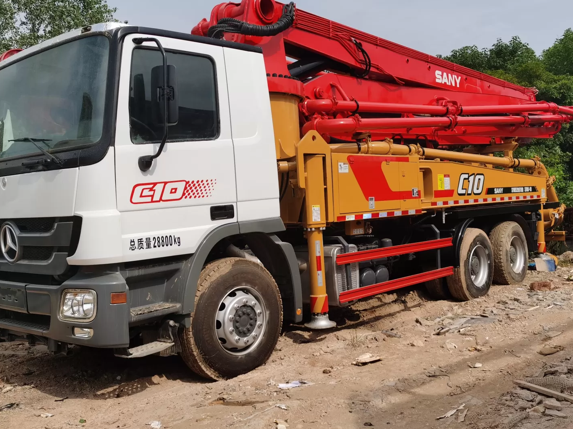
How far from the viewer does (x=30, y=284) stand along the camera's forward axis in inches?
172

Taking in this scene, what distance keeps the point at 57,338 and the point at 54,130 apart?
4.97ft

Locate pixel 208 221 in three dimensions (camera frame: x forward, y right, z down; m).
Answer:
(4.73, -0.63, 0.06)

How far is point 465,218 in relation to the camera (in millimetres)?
8115

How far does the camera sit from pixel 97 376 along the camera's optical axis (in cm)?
513

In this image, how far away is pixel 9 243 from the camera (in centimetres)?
453

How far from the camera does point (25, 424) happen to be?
4166 millimetres

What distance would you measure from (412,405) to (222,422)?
1365mm

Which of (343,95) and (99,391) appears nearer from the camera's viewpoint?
(99,391)

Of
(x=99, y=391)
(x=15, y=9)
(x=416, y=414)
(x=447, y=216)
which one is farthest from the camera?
(x=15, y=9)

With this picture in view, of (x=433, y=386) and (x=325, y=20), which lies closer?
(x=433, y=386)

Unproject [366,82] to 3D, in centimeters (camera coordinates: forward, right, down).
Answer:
(734, 101, -166)

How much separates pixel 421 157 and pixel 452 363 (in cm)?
280

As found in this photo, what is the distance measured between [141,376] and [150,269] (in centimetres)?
123

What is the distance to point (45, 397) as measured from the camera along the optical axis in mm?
4722

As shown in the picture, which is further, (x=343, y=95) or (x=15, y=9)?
(x=15, y=9)

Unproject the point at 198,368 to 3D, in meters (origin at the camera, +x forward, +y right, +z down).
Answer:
(4.66, -0.70, 1.22)

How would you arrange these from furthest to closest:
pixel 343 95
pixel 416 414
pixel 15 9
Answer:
pixel 15 9 → pixel 343 95 → pixel 416 414

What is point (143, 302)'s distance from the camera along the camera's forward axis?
14.4ft

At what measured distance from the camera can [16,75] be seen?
4.86m

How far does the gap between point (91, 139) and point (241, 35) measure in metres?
2.16

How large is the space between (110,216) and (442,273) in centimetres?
482

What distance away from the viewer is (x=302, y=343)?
5.93m
